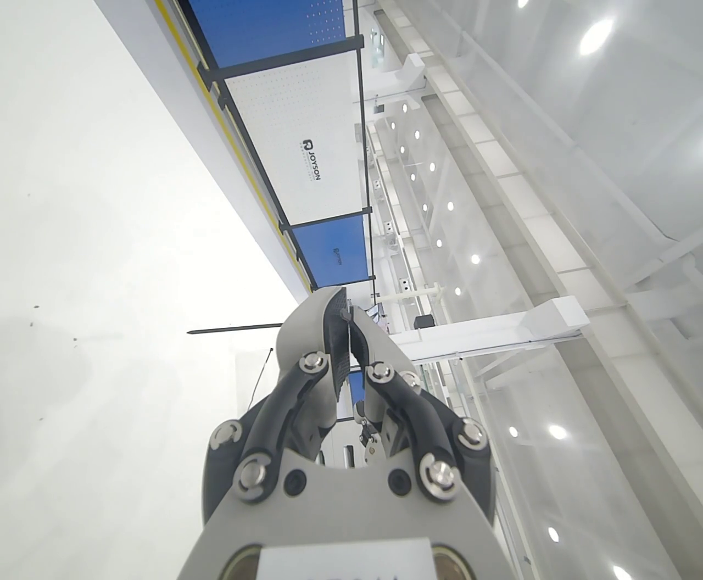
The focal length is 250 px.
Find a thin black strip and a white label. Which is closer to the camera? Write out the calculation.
Thin black strip: pixel (355, 43), depth ≈ 161.6 cm
White label: pixel (394, 558), depth ≈ 4.5 cm
Depths: 4.5 < 161.6
Answer: white label
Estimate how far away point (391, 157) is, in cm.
573.3
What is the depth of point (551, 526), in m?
3.17
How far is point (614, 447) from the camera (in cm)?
254.0
